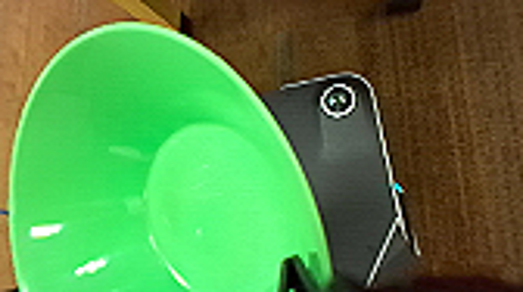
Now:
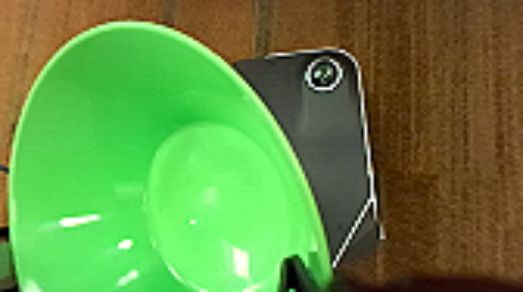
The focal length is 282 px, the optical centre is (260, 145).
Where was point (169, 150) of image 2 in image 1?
moved
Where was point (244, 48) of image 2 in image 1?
hidden
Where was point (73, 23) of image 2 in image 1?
hidden
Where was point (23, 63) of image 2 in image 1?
hidden
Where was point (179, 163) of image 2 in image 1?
moved
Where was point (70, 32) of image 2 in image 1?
hidden
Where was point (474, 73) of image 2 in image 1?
out of view
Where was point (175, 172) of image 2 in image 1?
moved
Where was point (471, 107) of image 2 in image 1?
out of view
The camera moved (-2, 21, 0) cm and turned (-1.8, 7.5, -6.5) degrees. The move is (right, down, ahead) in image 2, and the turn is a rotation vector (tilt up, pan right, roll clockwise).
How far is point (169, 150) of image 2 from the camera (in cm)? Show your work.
Match in image 1: it moved, so can't triangulate
Estimated depth: about 18.1 cm
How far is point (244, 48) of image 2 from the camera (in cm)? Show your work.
Match in image 1: hidden, so can't triangulate
Estimated depth: about 81.4 cm
